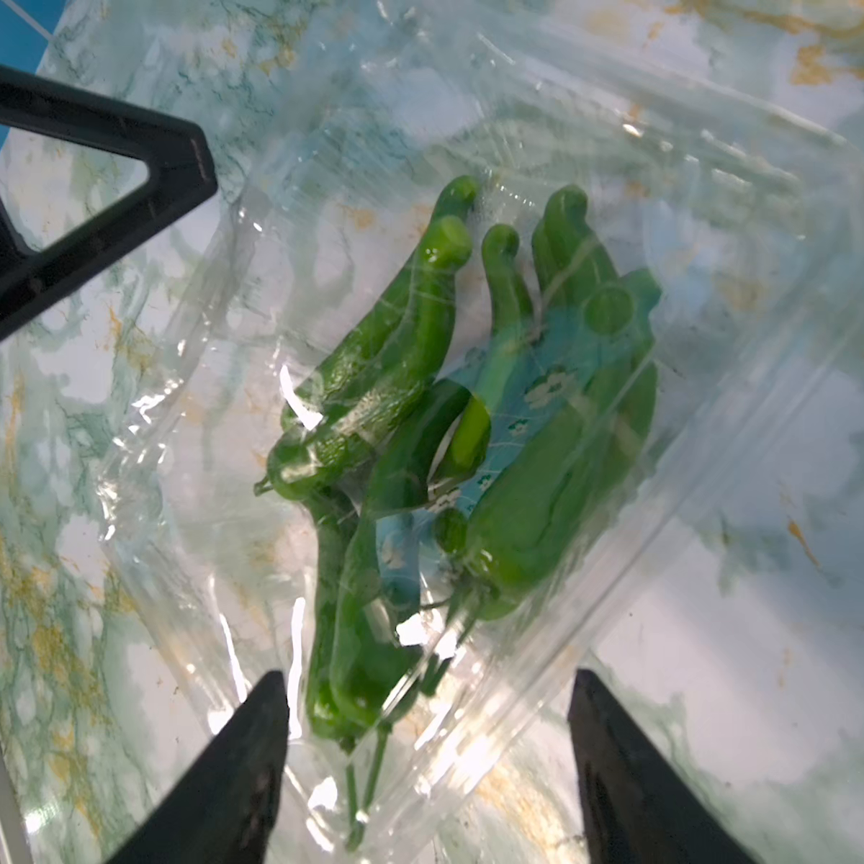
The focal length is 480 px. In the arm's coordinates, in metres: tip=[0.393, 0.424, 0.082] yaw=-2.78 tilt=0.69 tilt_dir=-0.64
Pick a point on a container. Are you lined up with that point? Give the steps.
Container: at (736, 202)
Where the gripper would land if it went straight down: (503, 611)
Error right in the picture: about 0.069 m
Error up in the picture: about 0.113 m
Picture right, in the arm's axes = (cos(yaw), sin(yaw)) = (cos(-2.78), sin(-2.78)) = (-0.935, -0.354)
Picture up, in the arm's axes = (-sin(yaw), cos(yaw)) = (0.354, -0.935)
Move = error right * picture right + error up * picture up = 0.069 * (-0.935, -0.354) + 0.113 * (0.354, -0.935) = (-0.025, -0.130) m
New position = tip + move = (0.393, 0.424) + (-0.025, -0.130) = (0.368, 0.294) m
Length of the move = sqrt((-0.025)^2 + (-0.130)^2) = 0.132 m
Lined up (within 0.02 m)? 0.132 >= 0.02, so no
